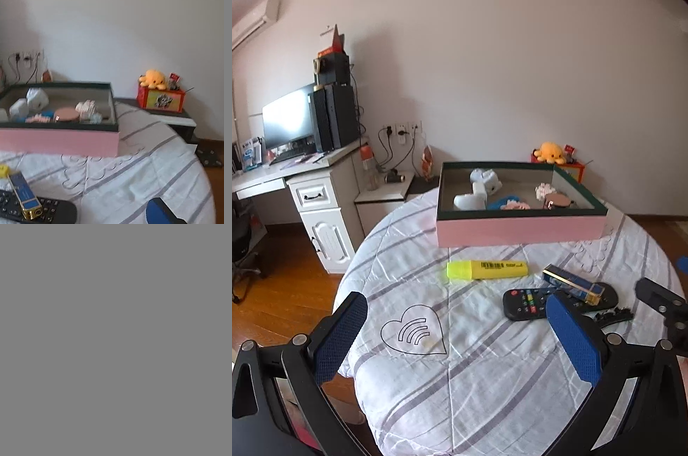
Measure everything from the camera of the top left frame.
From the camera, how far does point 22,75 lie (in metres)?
1.31

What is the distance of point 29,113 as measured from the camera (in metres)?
0.40

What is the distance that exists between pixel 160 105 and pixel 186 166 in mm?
1031

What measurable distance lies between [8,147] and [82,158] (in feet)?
0.43

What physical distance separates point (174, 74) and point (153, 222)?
143.3cm

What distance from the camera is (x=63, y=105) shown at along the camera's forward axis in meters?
0.46

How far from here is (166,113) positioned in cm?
127.2

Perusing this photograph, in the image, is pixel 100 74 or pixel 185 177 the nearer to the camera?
pixel 185 177

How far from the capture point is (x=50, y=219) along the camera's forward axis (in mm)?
159

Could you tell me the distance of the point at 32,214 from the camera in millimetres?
151

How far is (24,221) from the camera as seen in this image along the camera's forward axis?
151 mm

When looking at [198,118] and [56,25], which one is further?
[198,118]

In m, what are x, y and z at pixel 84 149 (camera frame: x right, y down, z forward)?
(-0.042, 0.059, 0.282)

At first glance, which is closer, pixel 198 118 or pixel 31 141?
pixel 31 141

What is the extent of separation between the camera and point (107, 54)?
132.3 cm

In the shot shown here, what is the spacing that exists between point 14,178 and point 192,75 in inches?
59.84

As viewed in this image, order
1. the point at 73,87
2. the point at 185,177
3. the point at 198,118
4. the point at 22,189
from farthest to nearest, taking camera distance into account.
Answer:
the point at 198,118
the point at 73,87
the point at 185,177
the point at 22,189

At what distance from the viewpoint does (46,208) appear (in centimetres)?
17.3

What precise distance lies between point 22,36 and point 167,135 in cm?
130.0

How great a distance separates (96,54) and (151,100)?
51.3 cm

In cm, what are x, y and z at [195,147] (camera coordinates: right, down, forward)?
(62.4, 22.7, 122.9)

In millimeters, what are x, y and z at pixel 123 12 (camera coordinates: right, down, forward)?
(124, -734, 1204)

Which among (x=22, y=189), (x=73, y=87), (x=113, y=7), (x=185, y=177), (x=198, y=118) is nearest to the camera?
(x=22, y=189)
